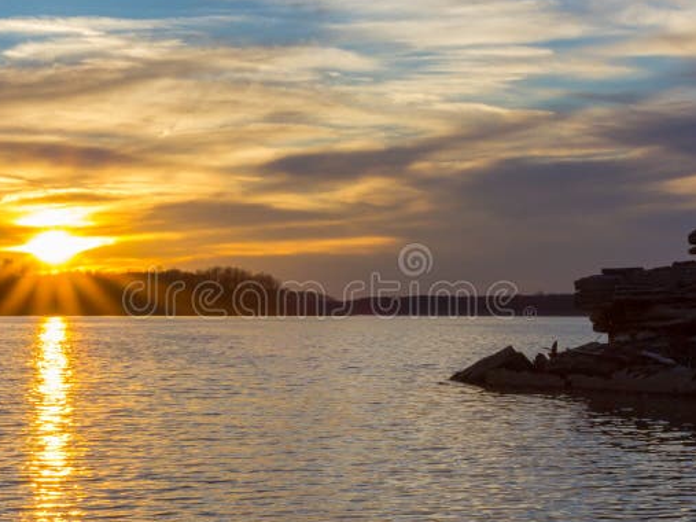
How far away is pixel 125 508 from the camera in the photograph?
2535cm

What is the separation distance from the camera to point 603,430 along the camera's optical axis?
42.9 metres

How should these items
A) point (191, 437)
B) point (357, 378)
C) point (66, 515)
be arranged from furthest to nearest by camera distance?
point (357, 378) → point (191, 437) → point (66, 515)

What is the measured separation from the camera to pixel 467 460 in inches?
1349

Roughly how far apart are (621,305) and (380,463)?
37593 mm

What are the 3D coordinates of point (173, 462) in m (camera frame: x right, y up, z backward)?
(-5.38, -6.20, -33.59)

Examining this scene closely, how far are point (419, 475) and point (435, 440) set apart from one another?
9.07 m

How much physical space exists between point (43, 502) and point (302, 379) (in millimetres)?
51712

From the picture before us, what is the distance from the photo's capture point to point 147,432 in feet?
140

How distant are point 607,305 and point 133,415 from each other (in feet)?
103

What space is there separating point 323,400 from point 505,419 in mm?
13845

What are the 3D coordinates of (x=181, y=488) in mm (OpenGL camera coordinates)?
(-4332, -5925, -28393)

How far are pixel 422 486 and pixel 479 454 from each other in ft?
24.2

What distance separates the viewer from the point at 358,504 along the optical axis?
26.0m

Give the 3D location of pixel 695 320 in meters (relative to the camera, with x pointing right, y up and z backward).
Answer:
(19.59, -3.38, -62.10)

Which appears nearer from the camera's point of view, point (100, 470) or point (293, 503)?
point (293, 503)

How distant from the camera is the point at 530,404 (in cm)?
5601

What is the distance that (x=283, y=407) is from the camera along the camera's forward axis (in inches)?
2139

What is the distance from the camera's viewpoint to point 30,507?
25.6m

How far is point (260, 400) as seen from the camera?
193 ft

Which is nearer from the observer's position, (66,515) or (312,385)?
(66,515)

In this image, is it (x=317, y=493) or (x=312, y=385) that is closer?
(x=317, y=493)

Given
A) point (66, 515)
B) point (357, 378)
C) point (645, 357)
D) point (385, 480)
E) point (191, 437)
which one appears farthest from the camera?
point (357, 378)
